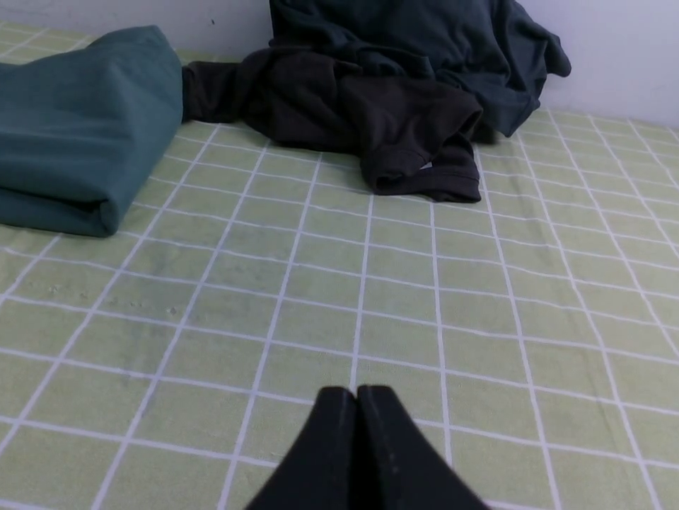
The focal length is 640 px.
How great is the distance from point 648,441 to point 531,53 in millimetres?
428

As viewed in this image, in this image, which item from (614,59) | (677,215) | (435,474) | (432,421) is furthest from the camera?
(614,59)

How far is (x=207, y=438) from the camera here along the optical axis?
287mm

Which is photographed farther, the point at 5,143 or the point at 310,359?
the point at 5,143

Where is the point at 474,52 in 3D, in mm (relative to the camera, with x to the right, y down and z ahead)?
(123, -185, 594)

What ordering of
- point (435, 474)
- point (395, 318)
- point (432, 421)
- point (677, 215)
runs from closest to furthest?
point (435, 474), point (432, 421), point (395, 318), point (677, 215)

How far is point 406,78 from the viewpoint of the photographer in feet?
1.868

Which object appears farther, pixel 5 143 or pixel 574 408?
pixel 5 143

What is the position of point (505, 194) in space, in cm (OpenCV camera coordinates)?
(13.9, -5.1, 54.2)

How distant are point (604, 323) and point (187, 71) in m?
0.416

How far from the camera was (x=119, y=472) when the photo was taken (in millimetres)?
267

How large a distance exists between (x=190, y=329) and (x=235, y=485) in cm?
10.5

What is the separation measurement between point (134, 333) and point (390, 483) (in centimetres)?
28.3

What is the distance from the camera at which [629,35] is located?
689mm

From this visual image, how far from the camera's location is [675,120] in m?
0.739

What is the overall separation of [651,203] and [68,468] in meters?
0.502

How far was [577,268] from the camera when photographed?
45.6cm

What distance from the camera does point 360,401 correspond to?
4.18 inches

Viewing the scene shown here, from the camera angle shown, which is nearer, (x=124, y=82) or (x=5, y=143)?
(x=5, y=143)

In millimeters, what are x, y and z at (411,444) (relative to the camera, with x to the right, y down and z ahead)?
(10, 27, 91)

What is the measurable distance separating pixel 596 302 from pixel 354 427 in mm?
363

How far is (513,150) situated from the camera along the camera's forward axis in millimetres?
627

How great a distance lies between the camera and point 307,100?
550mm
